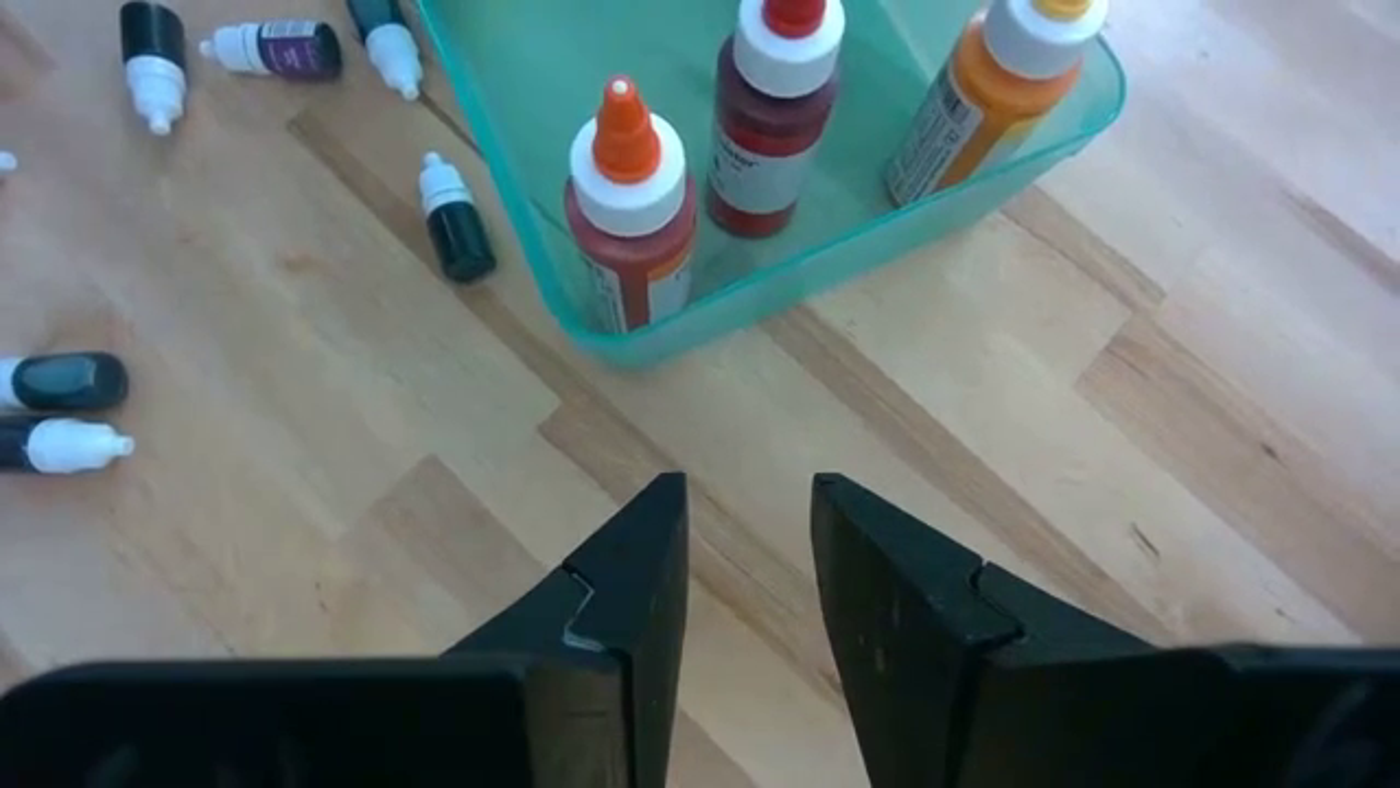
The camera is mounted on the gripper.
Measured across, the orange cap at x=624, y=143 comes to 0.012 meters.
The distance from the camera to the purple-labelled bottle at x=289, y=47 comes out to 0.258 meters.
